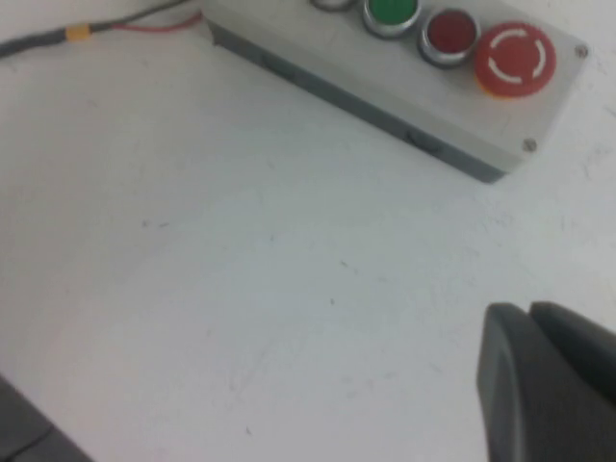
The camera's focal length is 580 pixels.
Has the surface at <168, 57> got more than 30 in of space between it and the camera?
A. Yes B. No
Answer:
B
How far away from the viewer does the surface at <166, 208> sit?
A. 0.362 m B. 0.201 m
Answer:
A
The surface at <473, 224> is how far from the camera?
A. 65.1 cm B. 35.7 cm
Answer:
B
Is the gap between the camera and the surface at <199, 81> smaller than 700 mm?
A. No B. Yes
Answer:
B
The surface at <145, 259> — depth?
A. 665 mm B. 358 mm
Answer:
B
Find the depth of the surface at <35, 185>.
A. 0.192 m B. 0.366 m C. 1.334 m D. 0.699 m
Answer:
B
